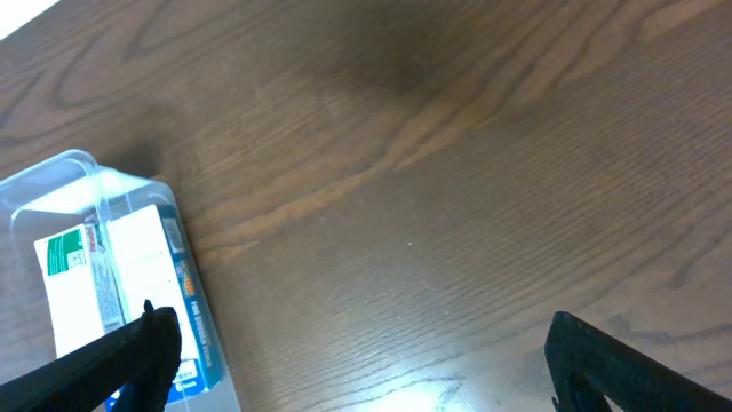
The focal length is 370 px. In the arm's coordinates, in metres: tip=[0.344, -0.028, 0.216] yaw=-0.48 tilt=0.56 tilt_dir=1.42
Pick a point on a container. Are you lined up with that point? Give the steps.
Container: pixel (66, 192)
Where the gripper would land: (415, 272)
Error right in the image ≈ -0.300 m
Error up in the image ≈ 0.066 m
Image right, in the arm's axes = (cos(yaw), sin(yaw)) = (cos(-0.48), sin(-0.48)) = (0.887, -0.462)
Image up, in the arm's axes = (-sin(yaw), cos(yaw)) = (0.462, 0.887)
Move = error right · image right + error up · image up = -0.300 · (0.887, -0.462) + 0.066 · (0.462, 0.887) = (-0.236, 0.197) m
New position = tip + move = (0.344, -0.028) + (-0.236, 0.197) = (0.108, 0.169) m
Distance to move = √((-0.236)² + 0.197²) = 0.307 m
Lined up (within 0.02 m)? 0.307 ≥ 0.02, so no
